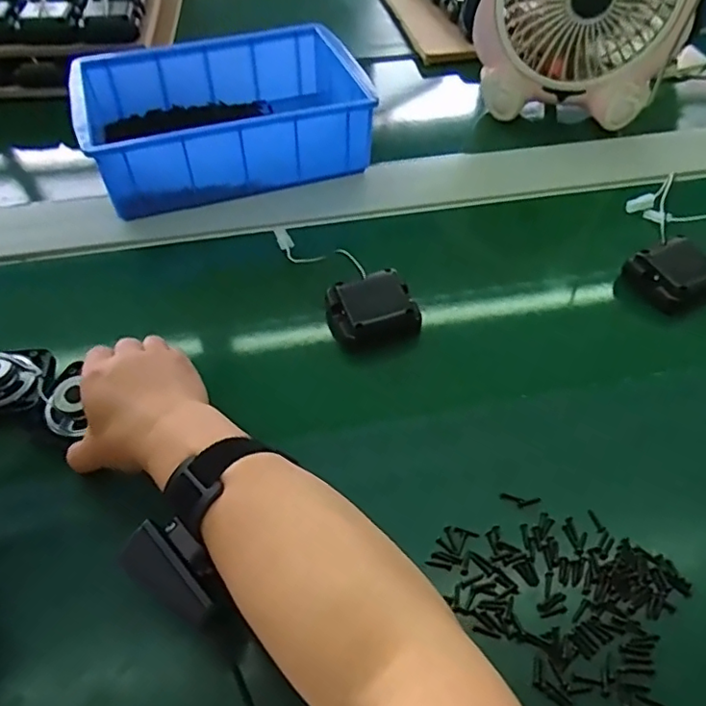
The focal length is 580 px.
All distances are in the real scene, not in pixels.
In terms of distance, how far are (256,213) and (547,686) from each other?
0.509 meters

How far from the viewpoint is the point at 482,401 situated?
1.579 feet

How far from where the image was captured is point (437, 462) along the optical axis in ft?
1.427

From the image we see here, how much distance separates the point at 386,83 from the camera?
2.418 metres

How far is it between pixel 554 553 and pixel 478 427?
0.109 metres

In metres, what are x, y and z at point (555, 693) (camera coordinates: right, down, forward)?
(0.115, 0.193, 0.331)

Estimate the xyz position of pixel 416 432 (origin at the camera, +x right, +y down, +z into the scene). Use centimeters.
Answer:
(4.9, 6.2, 45.5)

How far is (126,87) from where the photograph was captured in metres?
0.670

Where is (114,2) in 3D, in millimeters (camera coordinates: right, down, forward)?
(-303, -447, 744)

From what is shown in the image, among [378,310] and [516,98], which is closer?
[378,310]

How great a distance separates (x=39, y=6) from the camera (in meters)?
0.721

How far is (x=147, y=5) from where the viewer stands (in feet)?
2.528

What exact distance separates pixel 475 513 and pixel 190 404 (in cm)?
20.7

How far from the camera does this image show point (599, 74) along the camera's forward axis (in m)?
0.678

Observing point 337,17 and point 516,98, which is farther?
point 337,17

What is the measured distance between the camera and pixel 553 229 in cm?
85.4

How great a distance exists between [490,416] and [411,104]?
7.704 feet

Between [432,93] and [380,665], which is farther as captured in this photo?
[432,93]

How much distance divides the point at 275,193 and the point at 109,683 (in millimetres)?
468

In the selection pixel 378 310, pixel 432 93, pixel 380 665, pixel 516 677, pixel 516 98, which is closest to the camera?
pixel 380 665

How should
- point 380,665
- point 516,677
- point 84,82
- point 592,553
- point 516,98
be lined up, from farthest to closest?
point 516,98
point 84,82
point 592,553
point 516,677
point 380,665

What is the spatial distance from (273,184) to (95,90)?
234 millimetres

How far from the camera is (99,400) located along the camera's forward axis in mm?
375
